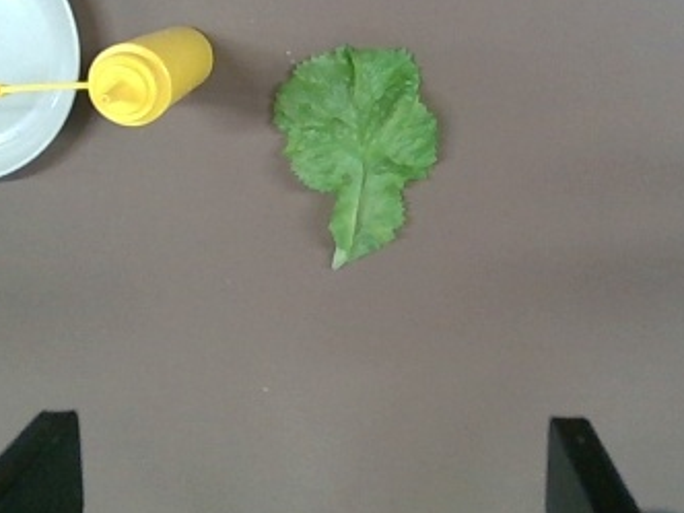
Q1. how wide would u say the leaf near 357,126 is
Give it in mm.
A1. 109 millimeters.

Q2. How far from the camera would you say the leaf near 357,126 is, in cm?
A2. 58.3 centimeters.

